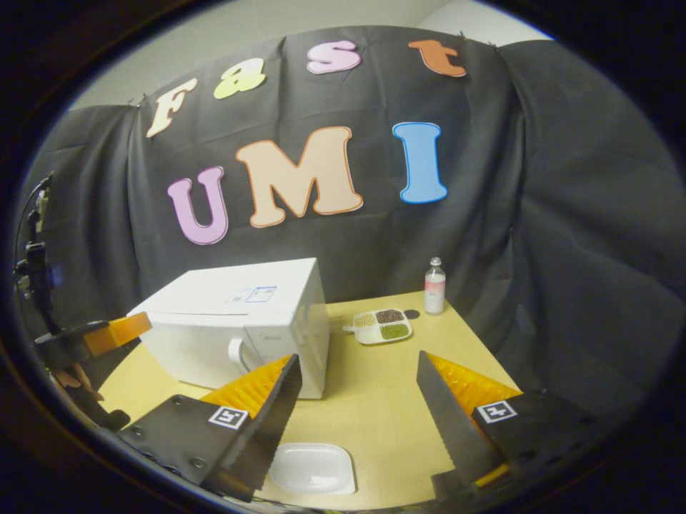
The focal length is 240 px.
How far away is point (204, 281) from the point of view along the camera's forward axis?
1.626ft

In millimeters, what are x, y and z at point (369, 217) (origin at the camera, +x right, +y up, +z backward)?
(80, 139, -692)

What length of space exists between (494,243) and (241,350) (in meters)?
0.85

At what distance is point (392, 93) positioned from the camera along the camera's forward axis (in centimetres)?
53.5

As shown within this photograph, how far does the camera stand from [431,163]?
61.8 cm

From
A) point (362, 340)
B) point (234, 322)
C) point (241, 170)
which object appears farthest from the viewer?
point (241, 170)

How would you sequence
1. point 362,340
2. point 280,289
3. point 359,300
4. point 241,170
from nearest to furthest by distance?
1. point 280,289
2. point 362,340
3. point 241,170
4. point 359,300

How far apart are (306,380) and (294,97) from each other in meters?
0.86

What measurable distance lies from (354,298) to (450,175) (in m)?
0.58

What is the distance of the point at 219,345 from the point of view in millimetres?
325

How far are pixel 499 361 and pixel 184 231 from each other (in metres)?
1.54

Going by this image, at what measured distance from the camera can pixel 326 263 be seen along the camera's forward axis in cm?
74.8

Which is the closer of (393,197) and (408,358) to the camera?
(408,358)

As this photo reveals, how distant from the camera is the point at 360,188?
0.66 meters

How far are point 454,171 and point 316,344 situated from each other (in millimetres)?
689

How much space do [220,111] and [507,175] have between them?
3.489ft

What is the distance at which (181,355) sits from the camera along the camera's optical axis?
1.153 feet

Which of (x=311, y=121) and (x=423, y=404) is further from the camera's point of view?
(x=311, y=121)

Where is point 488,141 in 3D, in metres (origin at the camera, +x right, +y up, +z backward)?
(0.485, 0.452, -0.562)

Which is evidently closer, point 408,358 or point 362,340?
point 408,358

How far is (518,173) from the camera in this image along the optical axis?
589mm

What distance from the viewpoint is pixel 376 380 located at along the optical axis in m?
0.42

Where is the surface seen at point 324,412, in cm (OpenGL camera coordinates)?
(-4.2, -34.6, -34.8)
